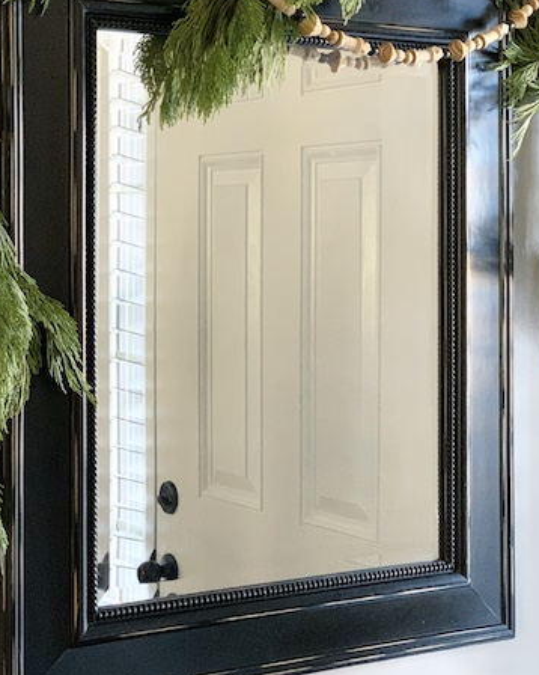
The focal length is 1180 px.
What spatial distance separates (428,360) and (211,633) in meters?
0.41

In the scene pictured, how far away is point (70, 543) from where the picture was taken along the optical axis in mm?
1200

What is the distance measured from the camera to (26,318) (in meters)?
1.12

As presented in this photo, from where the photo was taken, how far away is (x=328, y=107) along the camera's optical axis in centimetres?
132

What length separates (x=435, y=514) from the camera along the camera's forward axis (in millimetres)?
1425

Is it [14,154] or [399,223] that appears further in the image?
[399,223]

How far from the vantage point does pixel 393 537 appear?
1.40 m

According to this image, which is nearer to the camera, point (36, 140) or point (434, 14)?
point (36, 140)

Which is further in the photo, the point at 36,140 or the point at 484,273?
the point at 484,273

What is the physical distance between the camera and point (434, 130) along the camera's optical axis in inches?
55.0

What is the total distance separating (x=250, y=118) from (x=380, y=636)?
2.01ft

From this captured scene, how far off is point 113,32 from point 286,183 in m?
0.26

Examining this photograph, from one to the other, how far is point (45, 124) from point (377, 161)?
0.40 m

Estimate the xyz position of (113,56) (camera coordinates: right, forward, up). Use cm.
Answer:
(-16, 120, 29)

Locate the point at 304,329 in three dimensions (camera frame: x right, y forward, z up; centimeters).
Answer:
(4, 134, 1)

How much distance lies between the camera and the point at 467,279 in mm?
1419

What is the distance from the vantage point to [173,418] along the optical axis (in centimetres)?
126

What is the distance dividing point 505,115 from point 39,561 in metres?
0.76

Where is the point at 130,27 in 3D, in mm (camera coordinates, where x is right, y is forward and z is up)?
(-142, 1195, 315)

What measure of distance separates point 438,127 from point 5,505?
2.17ft

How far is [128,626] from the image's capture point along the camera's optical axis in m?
1.23
